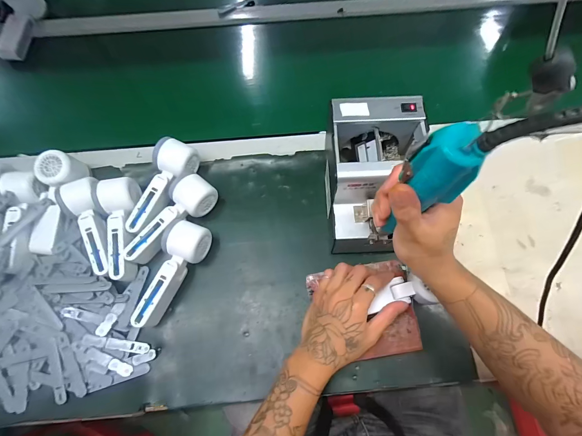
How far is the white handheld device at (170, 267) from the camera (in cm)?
42.6
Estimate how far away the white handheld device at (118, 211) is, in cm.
44.0
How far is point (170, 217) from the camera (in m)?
0.42
